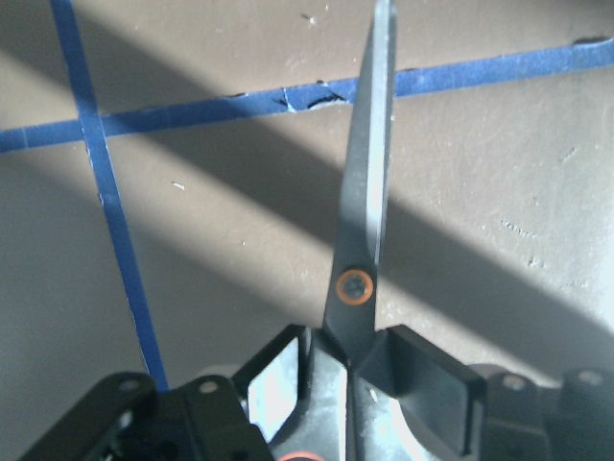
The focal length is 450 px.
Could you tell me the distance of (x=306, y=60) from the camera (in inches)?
7.46

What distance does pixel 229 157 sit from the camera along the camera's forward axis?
0.204 meters

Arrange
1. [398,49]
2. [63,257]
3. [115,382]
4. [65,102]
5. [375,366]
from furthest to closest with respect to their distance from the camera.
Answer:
[63,257], [65,102], [398,49], [375,366], [115,382]

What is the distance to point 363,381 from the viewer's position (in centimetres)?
12.8

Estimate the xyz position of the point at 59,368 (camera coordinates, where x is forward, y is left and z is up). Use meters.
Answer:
(0.244, 0.139, -0.076)

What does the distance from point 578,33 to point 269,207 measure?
0.146 meters

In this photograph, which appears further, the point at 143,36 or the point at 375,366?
the point at 143,36

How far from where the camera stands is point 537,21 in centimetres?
17.7

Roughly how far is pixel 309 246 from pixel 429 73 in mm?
92

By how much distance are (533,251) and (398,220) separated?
0.204 ft

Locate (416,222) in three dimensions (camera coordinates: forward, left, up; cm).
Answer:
(20.3, -4.6, 0.3)

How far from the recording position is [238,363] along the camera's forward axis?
9.17 inches

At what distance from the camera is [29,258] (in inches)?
8.98

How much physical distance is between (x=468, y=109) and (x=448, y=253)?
0.064 m

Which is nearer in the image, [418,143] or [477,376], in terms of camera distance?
[477,376]

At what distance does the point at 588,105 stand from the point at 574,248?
0.062 meters

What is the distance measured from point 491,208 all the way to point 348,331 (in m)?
0.103

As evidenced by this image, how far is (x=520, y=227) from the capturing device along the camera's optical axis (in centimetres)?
19.9

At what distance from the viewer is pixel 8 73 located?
0.204 m

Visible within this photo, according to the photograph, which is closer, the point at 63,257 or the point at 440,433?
the point at 440,433

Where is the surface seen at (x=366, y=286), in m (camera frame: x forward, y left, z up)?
(0.130, -0.015, -0.017)

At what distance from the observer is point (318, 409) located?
0.423 feet

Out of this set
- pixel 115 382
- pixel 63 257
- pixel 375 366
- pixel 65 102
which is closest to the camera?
pixel 115 382
